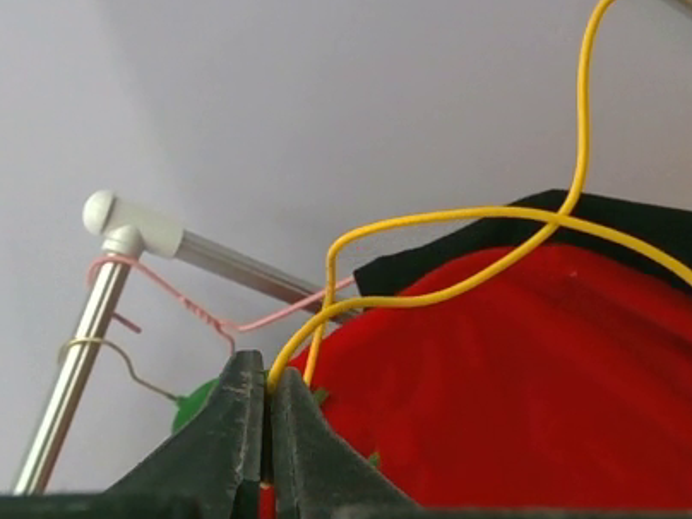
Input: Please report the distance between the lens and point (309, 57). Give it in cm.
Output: 65.9 cm
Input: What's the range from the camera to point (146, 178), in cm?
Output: 60.7 cm
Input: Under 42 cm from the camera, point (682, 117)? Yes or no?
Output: no
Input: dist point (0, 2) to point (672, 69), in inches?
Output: 25.5 in
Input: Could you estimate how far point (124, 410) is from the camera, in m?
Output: 0.592 m
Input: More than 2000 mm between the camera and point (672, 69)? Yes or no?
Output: no
